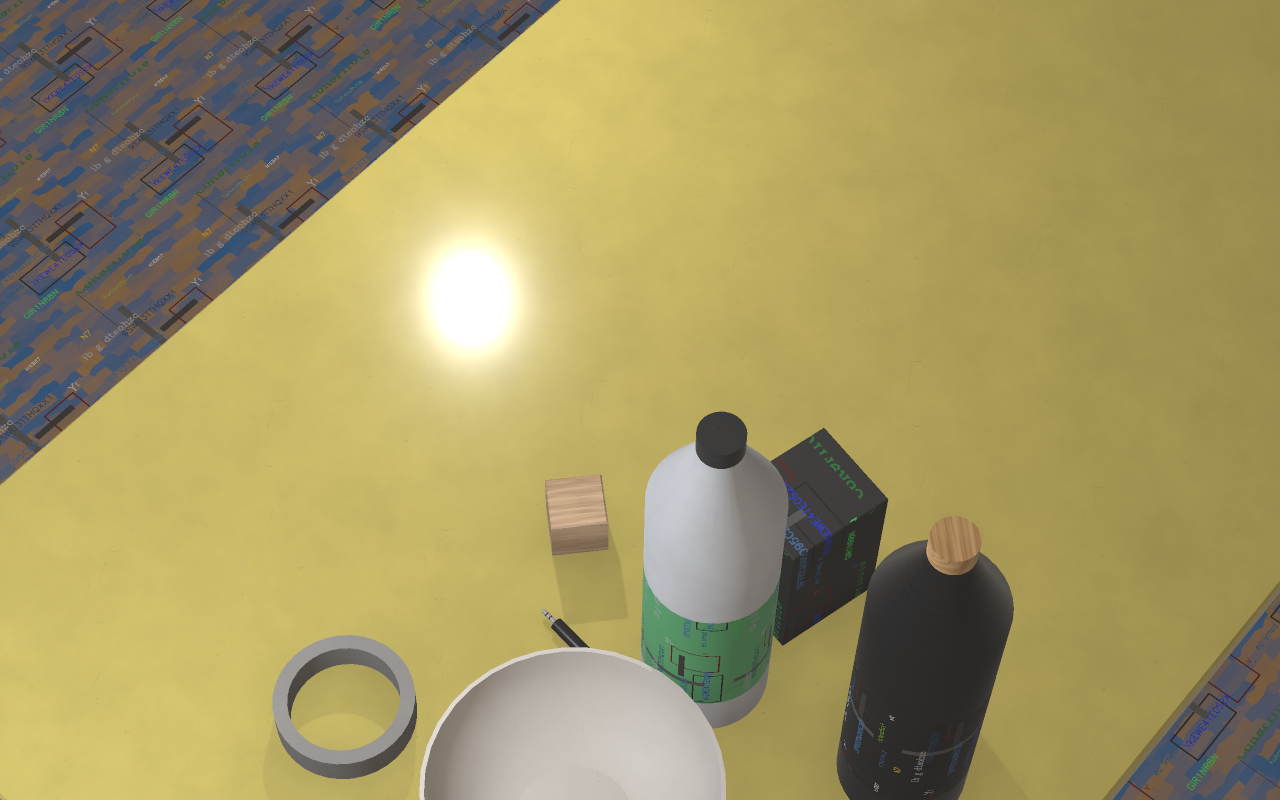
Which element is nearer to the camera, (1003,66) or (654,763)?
(654,763)

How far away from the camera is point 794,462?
5.510ft

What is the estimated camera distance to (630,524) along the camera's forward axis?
179.5 centimetres

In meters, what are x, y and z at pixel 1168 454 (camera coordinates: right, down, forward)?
(0.385, 0.040, 1.832)

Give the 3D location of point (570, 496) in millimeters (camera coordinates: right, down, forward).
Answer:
(-49, 68, 1760)

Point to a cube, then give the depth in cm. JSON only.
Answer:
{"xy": [577, 514], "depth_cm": 175.3}

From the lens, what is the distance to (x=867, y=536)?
169.2 centimetres

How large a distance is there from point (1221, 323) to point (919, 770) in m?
0.49

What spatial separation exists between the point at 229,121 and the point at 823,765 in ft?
5.71

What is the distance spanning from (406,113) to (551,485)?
1522mm

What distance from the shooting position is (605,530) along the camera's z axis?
175.9 centimetres

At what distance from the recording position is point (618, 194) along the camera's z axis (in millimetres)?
1954

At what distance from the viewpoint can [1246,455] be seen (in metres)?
1.83

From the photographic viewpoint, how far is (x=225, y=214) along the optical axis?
10.226 ft

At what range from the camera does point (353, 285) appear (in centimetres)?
190.4

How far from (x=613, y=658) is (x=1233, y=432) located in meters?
0.51

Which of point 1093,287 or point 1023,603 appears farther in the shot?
point 1093,287

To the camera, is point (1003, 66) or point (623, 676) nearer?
point (623, 676)
